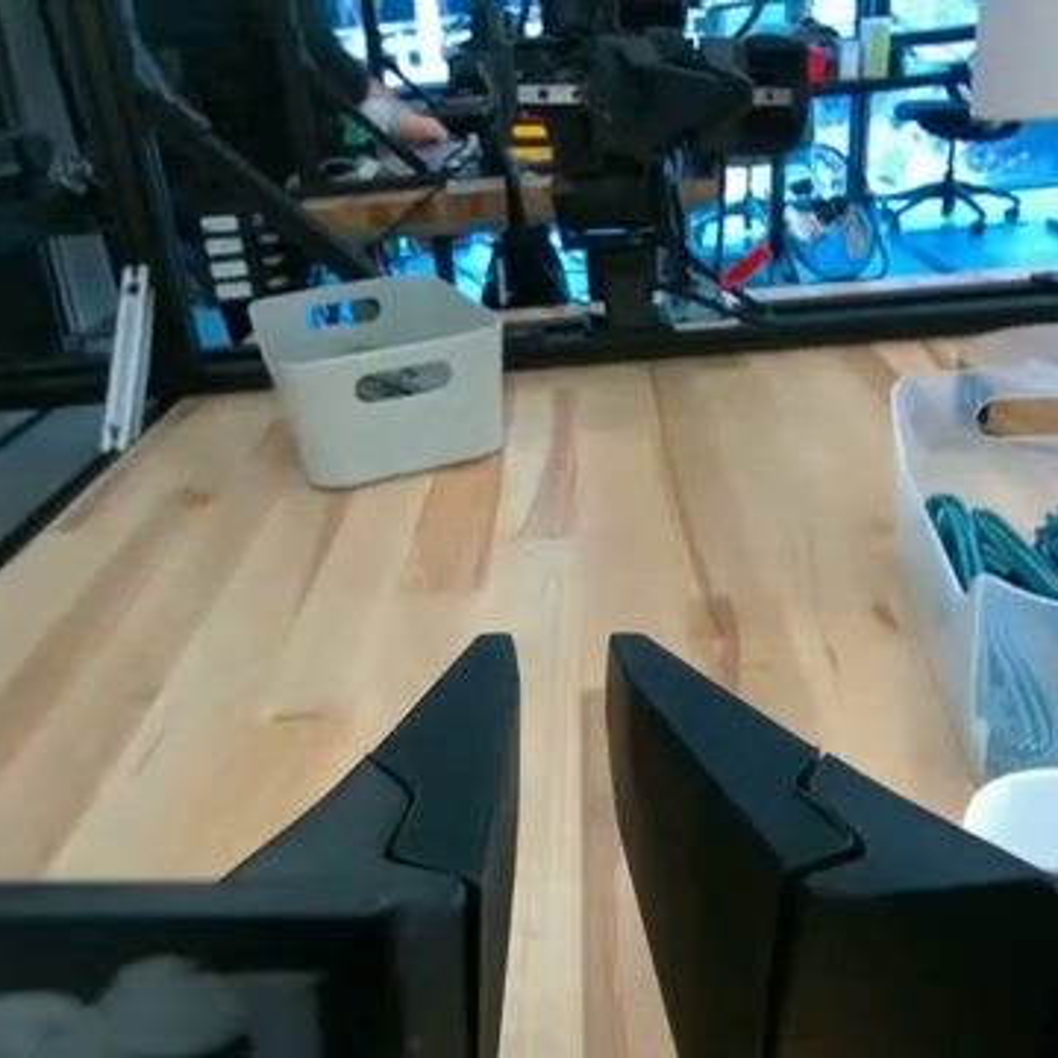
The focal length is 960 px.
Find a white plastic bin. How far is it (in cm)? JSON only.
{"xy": [424, 365], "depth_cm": 56.5}
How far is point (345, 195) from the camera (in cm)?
182.0
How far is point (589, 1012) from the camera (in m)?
0.25
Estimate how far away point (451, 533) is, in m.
0.51
